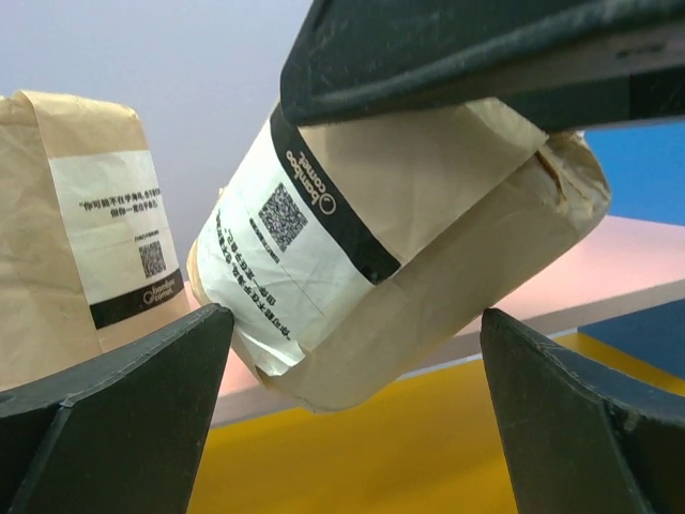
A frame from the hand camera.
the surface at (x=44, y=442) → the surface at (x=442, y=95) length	8.1 cm
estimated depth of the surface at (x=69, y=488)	7.4 cm
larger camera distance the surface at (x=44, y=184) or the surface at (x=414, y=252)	the surface at (x=44, y=184)
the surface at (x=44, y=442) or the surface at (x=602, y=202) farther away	the surface at (x=602, y=202)
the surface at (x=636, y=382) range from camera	8.4 cm
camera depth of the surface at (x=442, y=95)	7.7 cm
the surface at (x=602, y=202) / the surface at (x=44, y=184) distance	18.5 cm
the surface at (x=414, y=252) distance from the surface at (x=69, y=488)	8.1 cm
